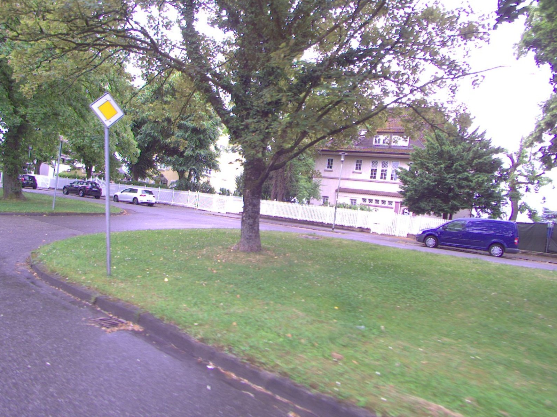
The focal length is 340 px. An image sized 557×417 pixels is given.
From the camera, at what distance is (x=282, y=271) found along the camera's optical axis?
24.6ft

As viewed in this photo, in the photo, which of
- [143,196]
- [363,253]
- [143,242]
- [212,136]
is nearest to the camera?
[143,242]

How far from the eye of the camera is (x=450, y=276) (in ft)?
27.7

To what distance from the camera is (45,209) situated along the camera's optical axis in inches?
603

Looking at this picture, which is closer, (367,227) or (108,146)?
(108,146)

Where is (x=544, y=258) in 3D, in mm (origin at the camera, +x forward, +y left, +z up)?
(19048, -15122, -2702)

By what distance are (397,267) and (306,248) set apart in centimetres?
302

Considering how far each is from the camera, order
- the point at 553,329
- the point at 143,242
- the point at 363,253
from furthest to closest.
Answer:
the point at 363,253 > the point at 143,242 > the point at 553,329

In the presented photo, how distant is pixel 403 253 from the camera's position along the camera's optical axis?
1152 centimetres

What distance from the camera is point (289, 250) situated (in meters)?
10.6

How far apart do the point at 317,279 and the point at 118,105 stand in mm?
4827

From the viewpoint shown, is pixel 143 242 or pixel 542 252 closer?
pixel 143 242

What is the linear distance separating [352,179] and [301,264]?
84.4ft

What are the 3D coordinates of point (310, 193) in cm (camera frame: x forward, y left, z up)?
(2828, -267, 119)

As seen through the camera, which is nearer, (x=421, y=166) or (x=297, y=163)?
(x=421, y=166)

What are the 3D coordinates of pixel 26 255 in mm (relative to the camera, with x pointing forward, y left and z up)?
(7380, 5327, -965)

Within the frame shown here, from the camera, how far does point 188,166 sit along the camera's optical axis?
34182 mm

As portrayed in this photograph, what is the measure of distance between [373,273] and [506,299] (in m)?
2.68

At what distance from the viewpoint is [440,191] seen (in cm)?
2213

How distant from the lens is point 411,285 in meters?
7.22

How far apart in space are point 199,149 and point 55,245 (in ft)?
90.4

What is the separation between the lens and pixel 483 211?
2189cm

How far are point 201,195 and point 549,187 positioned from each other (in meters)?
34.9
